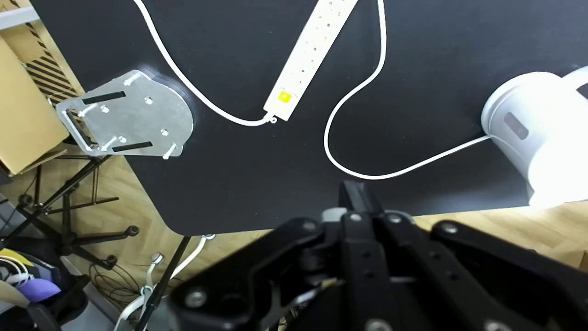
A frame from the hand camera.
Would nudging the round white plastic kettle leftward in the camera's view give it more room from the long white plastic power strip? No.
Suppose the image is rotated 180 degrees. Which of the round white plastic kettle or the long white plastic power strip would end up nearer the top edge? The round white plastic kettle.
Sorting detections by x descending, would the round white plastic kettle come before or after an object sitting exactly at the image centre? Before.
If the camera pans right, will the flat silver metal plate at pixel column 133, row 117 drift toward the middle of the frame? No.
Sorting by position in the frame with the lowest in the image listed first, which of the round white plastic kettle or the long white plastic power strip comes first? The round white plastic kettle.
